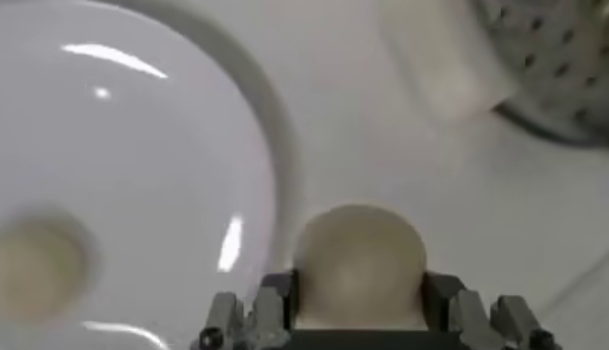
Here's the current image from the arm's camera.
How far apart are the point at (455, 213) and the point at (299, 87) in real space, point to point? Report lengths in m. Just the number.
0.200

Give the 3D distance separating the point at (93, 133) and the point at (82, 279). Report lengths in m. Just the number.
0.134

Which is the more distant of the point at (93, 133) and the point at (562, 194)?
point at (562, 194)

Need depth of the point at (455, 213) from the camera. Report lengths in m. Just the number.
0.491

